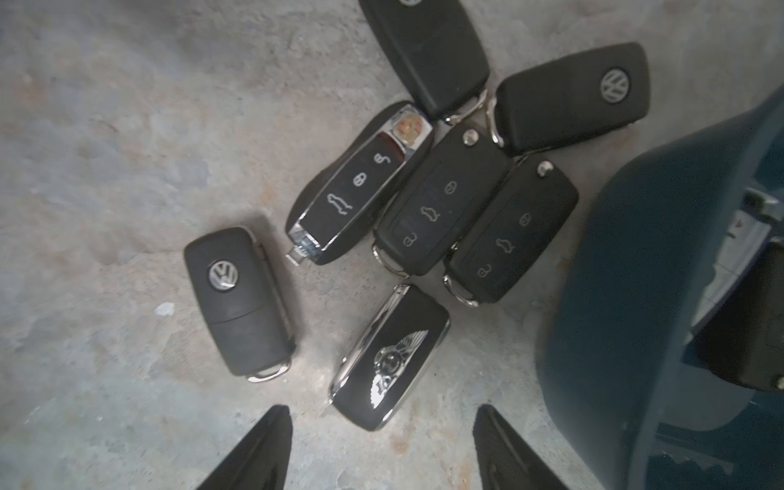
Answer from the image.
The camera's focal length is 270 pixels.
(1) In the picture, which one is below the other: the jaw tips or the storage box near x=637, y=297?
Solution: the jaw tips
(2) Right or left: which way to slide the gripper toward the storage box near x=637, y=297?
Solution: right
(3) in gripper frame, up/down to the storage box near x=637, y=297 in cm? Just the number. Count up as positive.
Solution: +3.7
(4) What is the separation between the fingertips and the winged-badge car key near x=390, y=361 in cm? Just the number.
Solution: 3.4
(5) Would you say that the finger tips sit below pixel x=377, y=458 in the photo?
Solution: no
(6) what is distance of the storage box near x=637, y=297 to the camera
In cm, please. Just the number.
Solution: 8.9
